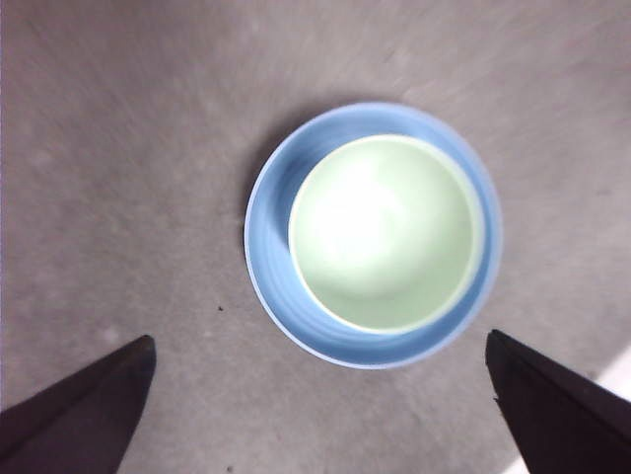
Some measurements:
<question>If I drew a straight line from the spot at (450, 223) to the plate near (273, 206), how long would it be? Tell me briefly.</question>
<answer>Approximately 13.3 centimeters.</answer>
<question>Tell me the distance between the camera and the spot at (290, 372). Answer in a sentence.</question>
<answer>The depth is 35.1 centimeters.</answer>
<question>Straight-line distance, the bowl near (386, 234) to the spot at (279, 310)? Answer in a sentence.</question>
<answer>They're about 10.6 centimeters apart.</answer>
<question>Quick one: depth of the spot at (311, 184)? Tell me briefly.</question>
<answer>Roughly 31.2 centimeters.</answer>
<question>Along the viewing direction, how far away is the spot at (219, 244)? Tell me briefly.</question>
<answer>Roughly 34.4 centimeters.</answer>
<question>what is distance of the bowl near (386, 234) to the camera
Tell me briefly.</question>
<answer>36.4 centimeters.</answer>
